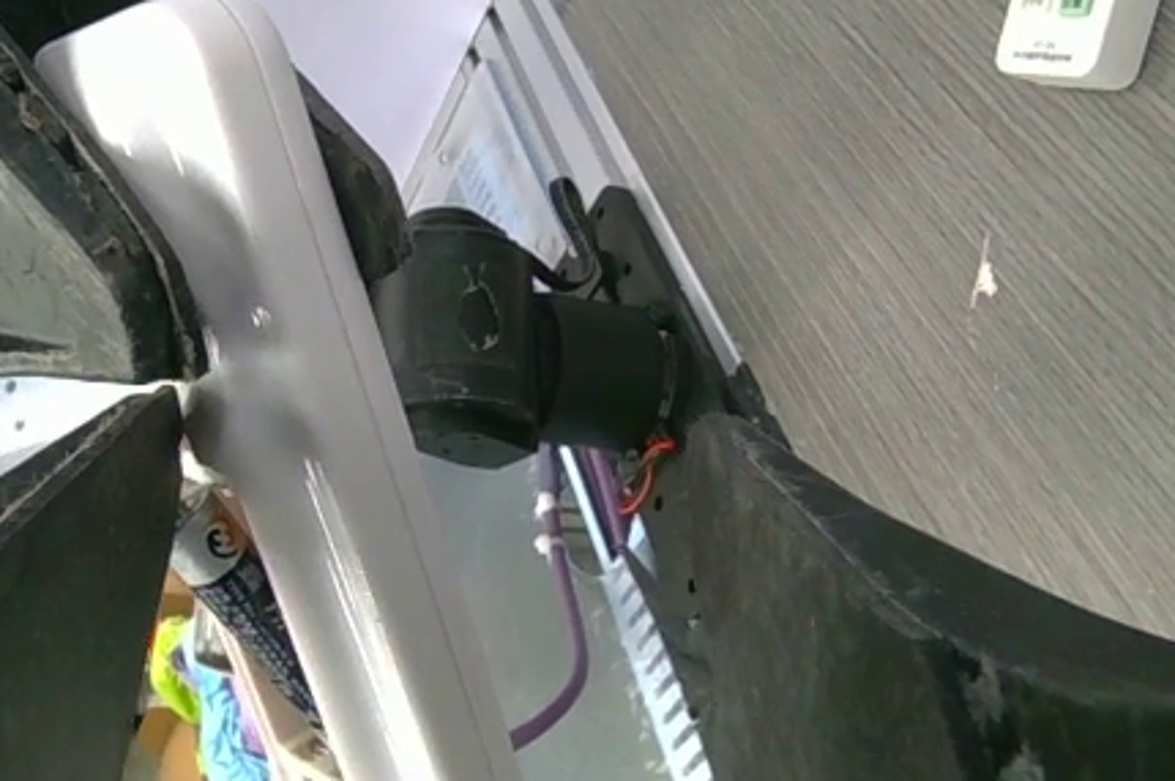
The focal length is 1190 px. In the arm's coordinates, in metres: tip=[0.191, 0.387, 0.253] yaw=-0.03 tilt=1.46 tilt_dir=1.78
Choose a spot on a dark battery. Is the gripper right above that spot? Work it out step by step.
Dark battery: at (219, 566)
Where the gripper would land: (430, 424)
Error right in the picture ≈ -0.022 m
Error up in the picture ≈ -0.016 m
Picture right, in the arm's axes = (cos(yaw), sin(yaw)) = (cos(-0.03), sin(-0.03)) = (1.000, -0.030)
Picture up, in the arm's axes = (-sin(yaw), cos(yaw)) = (0.030, 1.000)
Move = error right × picture right + error up × picture up = -0.022 × (1.000, -0.030) + (-0.016) × (0.030, 1.000) = (-0.022, -0.015) m
Goal = tip + move = (0.191, 0.387) + (-0.022, -0.015) = (0.169, 0.372) m
Distance to move = √((-0.022)² + (-0.015)²) = 0.027 m
Lined up (within 0.02 m)? 0.027 ≥ 0.02, so no
